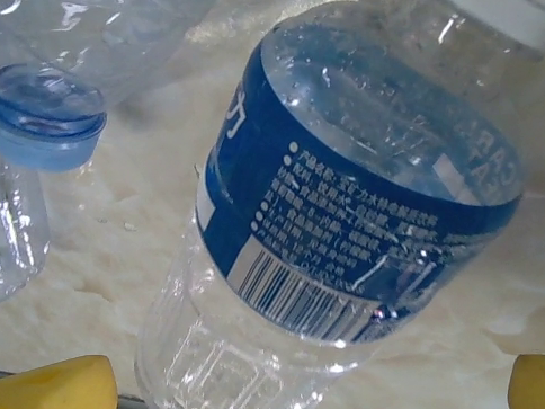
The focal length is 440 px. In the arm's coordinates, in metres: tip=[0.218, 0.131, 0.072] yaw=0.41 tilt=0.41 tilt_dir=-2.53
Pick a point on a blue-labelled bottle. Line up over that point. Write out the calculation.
Blue-labelled bottle: pixel (344, 218)
Spot straight below the gripper: (325, 352)
Error right in the picture ≈ 0.005 m
Error up in the picture ≈ 0.038 m
Picture right, in the arm's axes = (cos(yaw), sin(yaw)) = (cos(0.41), sin(0.41)) = (0.917, 0.399)
Picture up, in the arm's axes = (-sin(yaw), cos(yaw)) = (-0.399, 0.917)
Move = error right × picture right + error up × picture up = 0.005 × (0.917, 0.399) + 0.038 × (-0.399, 0.917) = (-0.011, 0.037) m
Target = tip + move = (0.218, 0.131) + (-0.011, 0.037) = (0.207, 0.168) m
Length of the move = √((-0.011)² + 0.037²) = 0.039 m
Lined up before the move (within 0.02 m)? 0.039 ≥ 0.02, so no
